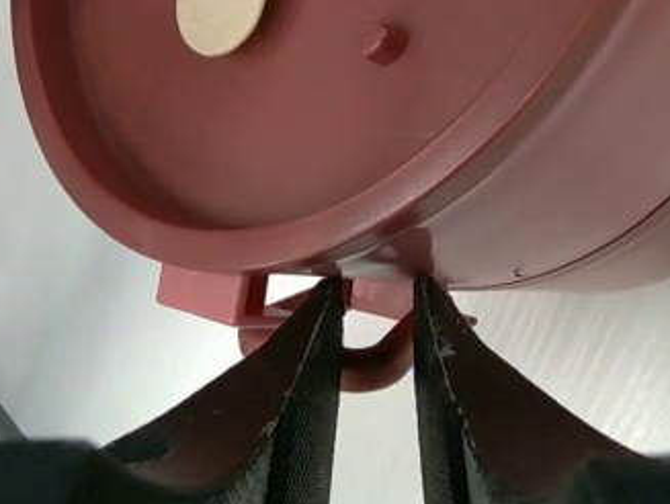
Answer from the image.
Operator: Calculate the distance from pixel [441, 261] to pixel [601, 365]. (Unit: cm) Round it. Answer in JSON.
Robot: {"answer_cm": 14}
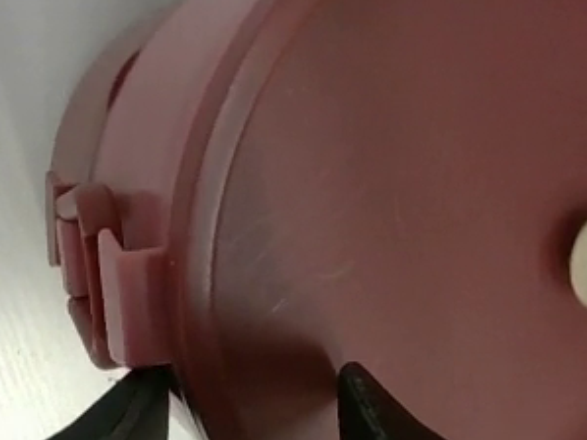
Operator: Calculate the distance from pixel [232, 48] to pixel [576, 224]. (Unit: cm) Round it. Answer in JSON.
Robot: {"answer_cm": 9}
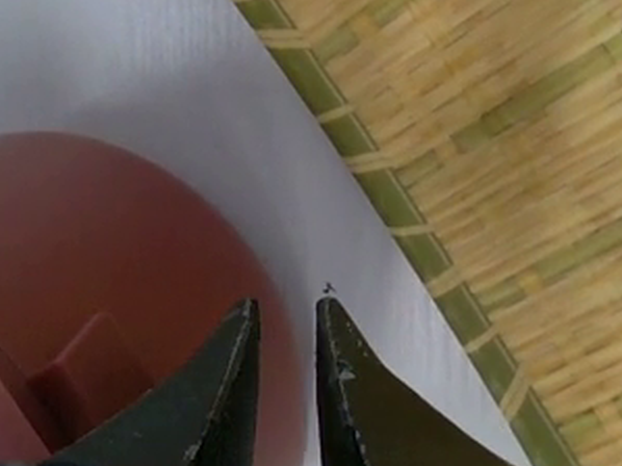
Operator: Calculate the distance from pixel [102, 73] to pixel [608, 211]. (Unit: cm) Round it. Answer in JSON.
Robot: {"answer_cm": 13}
